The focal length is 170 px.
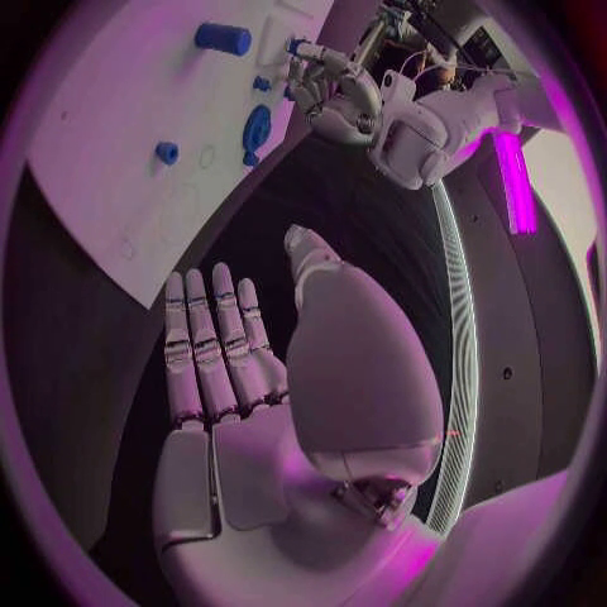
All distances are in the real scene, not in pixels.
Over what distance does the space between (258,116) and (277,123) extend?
4.35 inches

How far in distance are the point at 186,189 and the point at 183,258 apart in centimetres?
11.3

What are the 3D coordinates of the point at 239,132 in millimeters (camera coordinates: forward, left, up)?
(180, 80, 187)

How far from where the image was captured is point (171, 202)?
0.456 ft

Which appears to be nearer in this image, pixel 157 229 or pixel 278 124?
pixel 157 229

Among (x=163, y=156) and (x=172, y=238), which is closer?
(x=163, y=156)

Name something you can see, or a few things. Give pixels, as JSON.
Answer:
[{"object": "glowing magenta strip light", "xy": [516, 183]}]

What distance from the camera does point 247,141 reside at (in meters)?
0.195

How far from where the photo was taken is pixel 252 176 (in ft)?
1.064

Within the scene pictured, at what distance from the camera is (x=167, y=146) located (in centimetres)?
8.3

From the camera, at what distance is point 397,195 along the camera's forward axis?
121.1 cm

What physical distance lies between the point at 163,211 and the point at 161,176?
35 mm

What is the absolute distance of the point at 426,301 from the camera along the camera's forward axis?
0.978 meters

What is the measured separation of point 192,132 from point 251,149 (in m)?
0.119

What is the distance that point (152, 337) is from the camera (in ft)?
0.725

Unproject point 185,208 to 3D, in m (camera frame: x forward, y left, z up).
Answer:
(0.166, 0.135, 0.091)

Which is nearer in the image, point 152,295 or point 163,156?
point 163,156

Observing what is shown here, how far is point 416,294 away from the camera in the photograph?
95.0 centimetres
